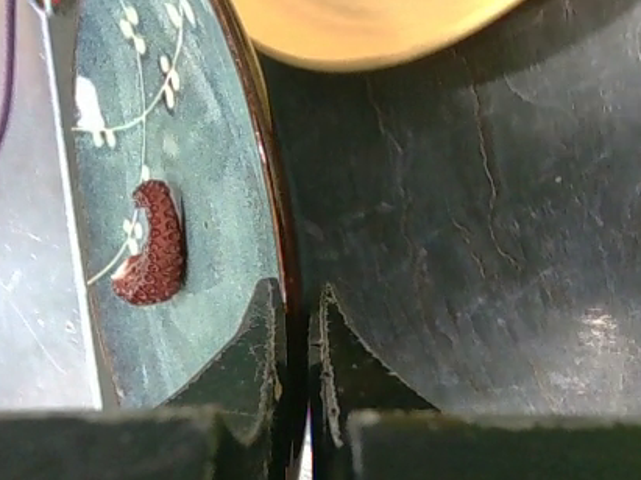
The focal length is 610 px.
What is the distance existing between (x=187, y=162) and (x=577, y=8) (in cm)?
12.4

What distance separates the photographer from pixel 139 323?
0.254 m

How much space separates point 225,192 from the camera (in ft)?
0.587

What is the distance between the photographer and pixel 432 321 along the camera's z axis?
0.653 ft

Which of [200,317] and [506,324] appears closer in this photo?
[506,324]

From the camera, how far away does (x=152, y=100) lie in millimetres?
215

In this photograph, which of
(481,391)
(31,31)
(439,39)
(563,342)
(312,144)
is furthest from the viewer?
(31,31)

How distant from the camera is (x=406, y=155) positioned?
0.643ft

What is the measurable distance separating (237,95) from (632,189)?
0.333ft

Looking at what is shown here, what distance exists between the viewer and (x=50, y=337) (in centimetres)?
43.3

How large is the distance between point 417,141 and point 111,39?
0.120 metres

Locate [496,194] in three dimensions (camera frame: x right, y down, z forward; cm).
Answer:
(5.1, -1.3, 17.6)

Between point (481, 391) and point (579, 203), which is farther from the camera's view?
point (481, 391)

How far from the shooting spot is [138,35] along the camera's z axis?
8.11 inches

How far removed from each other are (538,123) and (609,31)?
2.8 centimetres

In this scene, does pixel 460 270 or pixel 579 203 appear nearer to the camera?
pixel 579 203

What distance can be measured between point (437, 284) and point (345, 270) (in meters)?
0.039

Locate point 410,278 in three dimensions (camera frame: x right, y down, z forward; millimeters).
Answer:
(30, 12, 203)

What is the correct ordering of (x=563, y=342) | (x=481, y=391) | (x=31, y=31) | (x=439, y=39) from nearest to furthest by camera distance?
(x=439, y=39) < (x=563, y=342) < (x=481, y=391) < (x=31, y=31)

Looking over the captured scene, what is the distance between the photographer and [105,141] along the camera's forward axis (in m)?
0.256

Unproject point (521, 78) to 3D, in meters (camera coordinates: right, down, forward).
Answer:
(0.055, -0.044, 0.166)

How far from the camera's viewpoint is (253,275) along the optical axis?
167 mm

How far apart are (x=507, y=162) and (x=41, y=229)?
347mm
